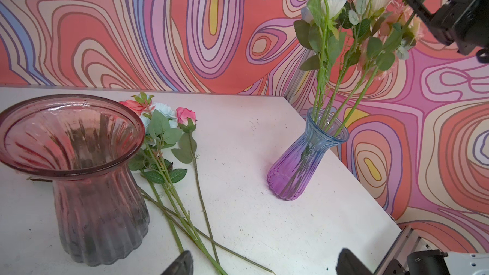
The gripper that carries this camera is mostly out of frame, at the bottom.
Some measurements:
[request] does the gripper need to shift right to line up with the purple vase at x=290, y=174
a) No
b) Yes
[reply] b)
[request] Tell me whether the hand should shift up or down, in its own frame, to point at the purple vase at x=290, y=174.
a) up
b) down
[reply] b)
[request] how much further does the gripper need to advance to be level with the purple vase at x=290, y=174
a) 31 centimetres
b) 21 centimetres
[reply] a)
